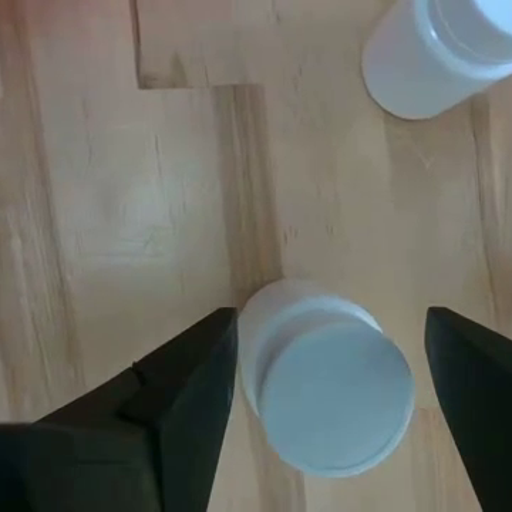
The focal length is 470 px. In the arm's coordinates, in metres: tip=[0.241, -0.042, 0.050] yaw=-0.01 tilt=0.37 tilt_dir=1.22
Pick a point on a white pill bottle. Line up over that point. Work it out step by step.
White pill bottle: pixel (323, 377)
Where the gripper would land: (341, 334)
Error right in the picture: about -0.006 m
Error up in the picture: about -0.007 m
Picture right, in the arm's axes = (cos(yaw), sin(yaw)) = (cos(-0.01), sin(-0.01)) = (1.000, -0.010)
Picture up, in the arm's axes = (-sin(yaw), cos(yaw)) = (0.010, 1.000)
Move = error right * picture right + error up * picture up = -0.006 * (1.000, -0.010) + (-0.007) * (0.010, 1.000) = (-0.006, -0.007) m
Goal = tip + move = (0.241, -0.042) + (-0.006, -0.007) = (0.235, -0.049) m
Distance to move = sqrt((-0.006)^2 + (-0.007)^2) = 0.009 m
Lined up before moving (within 0.02 m)? 0.009 < 0.02, so yes
